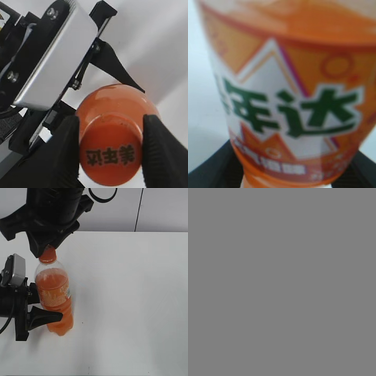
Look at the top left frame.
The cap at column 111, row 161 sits 0.5 inches from the gripper's fingertips.
